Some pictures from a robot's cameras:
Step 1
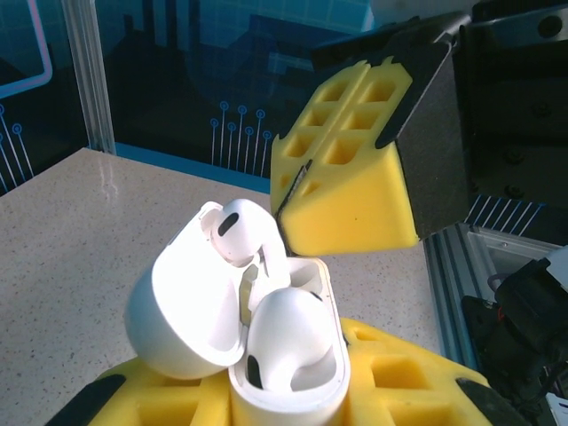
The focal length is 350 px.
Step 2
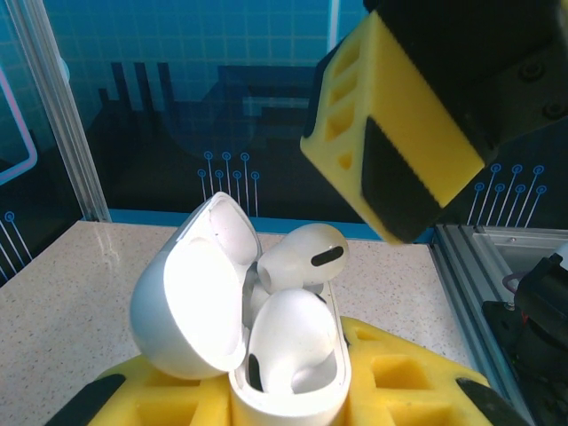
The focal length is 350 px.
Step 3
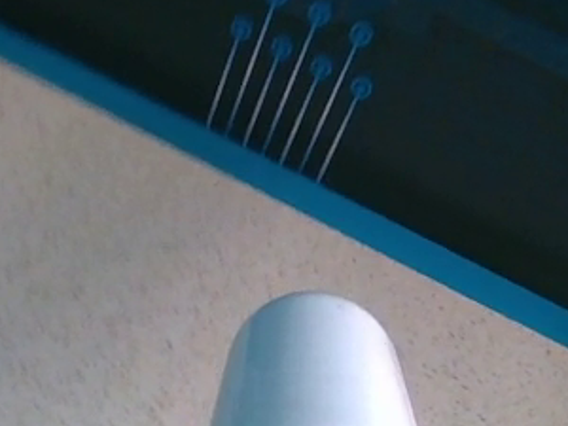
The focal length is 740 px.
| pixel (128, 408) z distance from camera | 38.6 cm |
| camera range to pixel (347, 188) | 65.6 cm |
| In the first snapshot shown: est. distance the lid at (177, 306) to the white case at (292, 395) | 2.2 cm |
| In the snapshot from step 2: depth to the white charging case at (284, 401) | 5.1 cm |
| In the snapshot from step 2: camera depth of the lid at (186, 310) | 4.9 cm |
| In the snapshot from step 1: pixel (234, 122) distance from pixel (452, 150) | 61.8 cm |
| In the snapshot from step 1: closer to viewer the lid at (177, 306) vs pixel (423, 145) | the lid at (177, 306) |
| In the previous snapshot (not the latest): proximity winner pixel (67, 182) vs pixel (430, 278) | pixel (430, 278) |
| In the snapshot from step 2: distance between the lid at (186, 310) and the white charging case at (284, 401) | 2.0 cm |
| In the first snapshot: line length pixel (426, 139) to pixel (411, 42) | 3.5 cm |
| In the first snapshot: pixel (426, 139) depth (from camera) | 9.4 cm |
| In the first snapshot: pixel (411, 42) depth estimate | 10.6 cm |
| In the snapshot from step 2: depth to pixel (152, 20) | 56.2 cm |
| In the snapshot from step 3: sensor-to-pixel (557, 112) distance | 57.3 cm |
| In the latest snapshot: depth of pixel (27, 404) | 36.7 cm |
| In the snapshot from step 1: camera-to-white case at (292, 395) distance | 5.3 cm |
